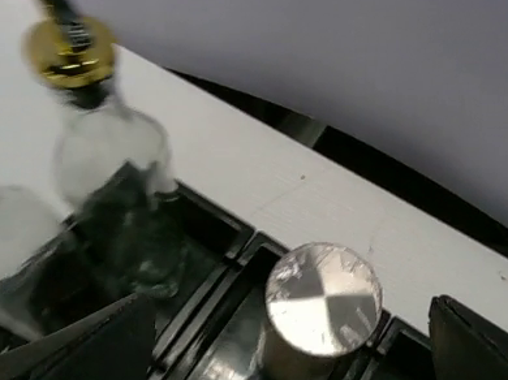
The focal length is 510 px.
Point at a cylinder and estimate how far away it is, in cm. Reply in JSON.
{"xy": [323, 299], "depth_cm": 29.6}
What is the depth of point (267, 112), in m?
0.55
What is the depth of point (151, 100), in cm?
51.5
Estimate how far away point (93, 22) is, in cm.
20.7
